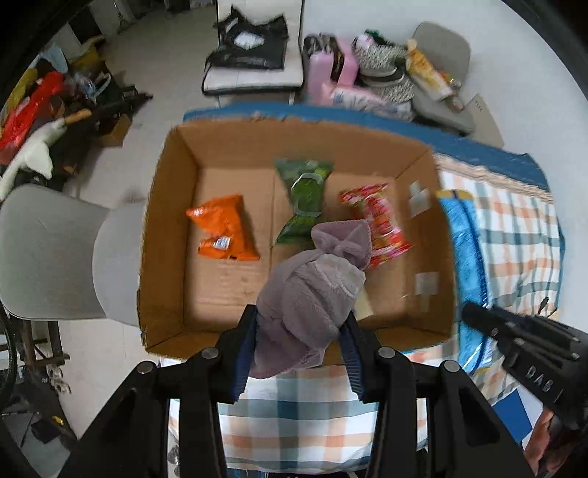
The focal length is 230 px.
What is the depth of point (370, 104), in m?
0.841
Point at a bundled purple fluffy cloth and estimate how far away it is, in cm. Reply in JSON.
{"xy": [313, 287], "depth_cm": 10.7}
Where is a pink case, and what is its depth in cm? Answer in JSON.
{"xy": [319, 72], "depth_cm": 75.7}
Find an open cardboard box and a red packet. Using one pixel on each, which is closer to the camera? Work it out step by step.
Open cardboard box: at (166, 221), depth ≈ 22.5 cm
Red packet: at (382, 224), depth ≈ 29.0 cm
Comparison: 22.5 < 29.0
Answer: open cardboard box
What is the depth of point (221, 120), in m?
0.213
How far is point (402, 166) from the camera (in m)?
0.294
